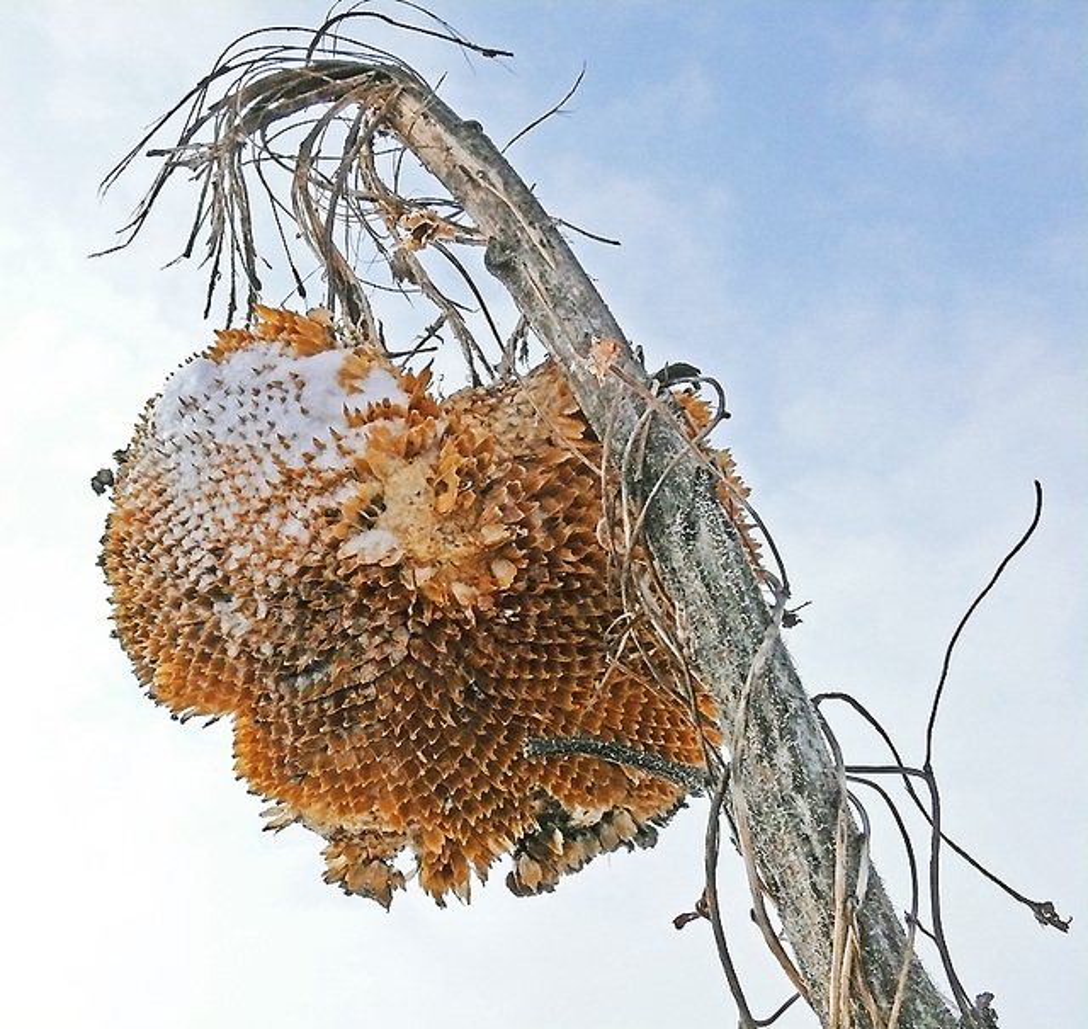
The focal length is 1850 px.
The orange-brown floret seen at (390,609) is roughly 0.200 m across.
The dry branch seen at (643,461) sits 0.576 m from the camera.
